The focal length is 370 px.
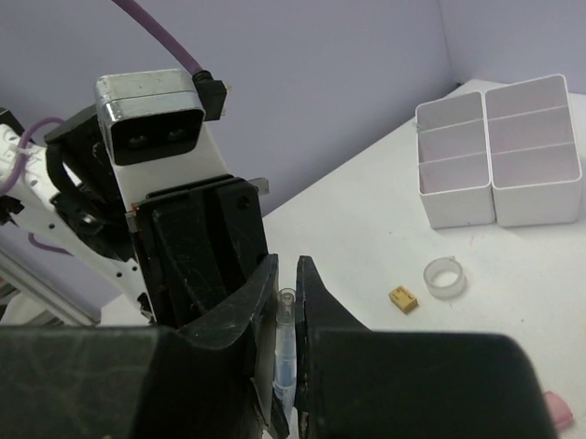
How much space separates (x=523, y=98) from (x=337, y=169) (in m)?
0.389

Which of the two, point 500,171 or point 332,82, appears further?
point 332,82

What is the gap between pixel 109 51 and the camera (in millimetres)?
597

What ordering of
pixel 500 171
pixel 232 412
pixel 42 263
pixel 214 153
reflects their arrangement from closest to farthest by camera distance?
pixel 232 412, pixel 214 153, pixel 500 171, pixel 42 263

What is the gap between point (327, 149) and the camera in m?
0.830

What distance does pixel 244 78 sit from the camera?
0.700m

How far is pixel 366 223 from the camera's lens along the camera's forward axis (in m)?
0.627

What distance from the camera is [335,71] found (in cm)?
76.3

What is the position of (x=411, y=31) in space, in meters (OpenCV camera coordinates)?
(0.259, -0.415, 0.791)

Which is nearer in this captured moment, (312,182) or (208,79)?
(208,79)

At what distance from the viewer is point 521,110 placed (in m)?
0.500

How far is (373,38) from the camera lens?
0.765 m

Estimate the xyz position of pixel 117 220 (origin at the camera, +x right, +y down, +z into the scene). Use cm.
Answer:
(-13.1, 0.1, 27.6)

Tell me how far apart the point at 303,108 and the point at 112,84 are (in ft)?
2.126

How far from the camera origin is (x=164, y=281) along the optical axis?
19.1 centimetres

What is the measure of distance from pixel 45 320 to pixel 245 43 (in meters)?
0.793

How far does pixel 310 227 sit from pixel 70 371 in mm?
659

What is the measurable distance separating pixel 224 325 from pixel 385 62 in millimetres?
839

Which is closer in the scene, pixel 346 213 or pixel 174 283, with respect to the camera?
pixel 174 283

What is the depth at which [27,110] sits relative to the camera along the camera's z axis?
59.0 centimetres

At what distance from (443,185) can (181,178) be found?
440 millimetres

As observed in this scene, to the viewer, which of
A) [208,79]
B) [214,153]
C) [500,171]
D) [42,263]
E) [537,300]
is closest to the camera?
[208,79]

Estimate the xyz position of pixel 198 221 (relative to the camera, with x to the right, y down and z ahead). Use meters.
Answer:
(-0.047, 0.001, 0.182)
